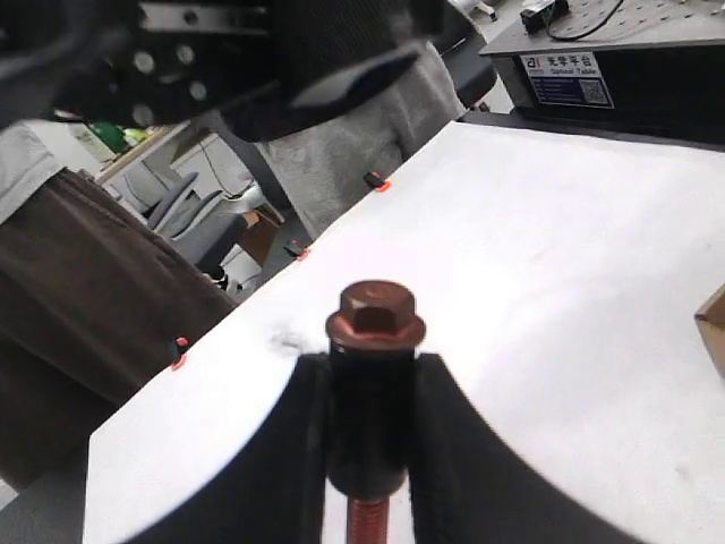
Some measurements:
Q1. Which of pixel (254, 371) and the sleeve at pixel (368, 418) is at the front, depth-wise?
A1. sleeve at pixel (368, 418)

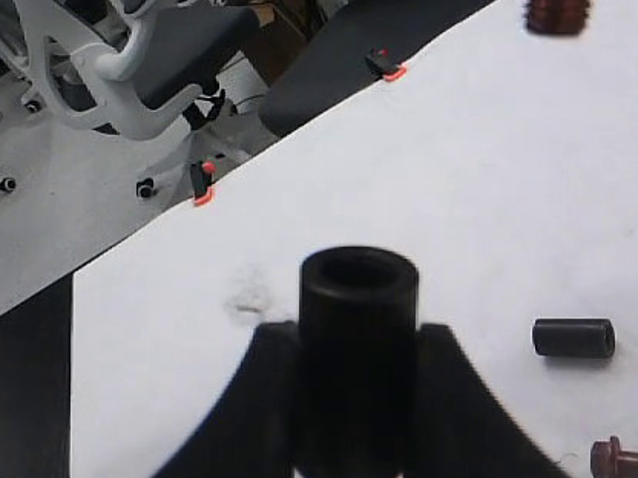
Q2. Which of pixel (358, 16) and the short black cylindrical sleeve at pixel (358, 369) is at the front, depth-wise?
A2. short black cylindrical sleeve at pixel (358, 369)

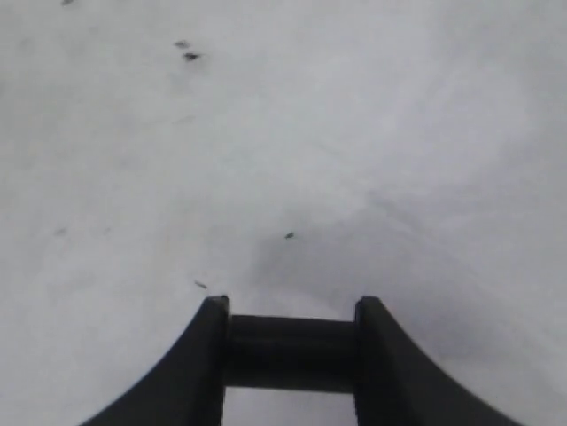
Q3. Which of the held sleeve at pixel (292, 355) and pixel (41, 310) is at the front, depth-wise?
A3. held sleeve at pixel (292, 355)

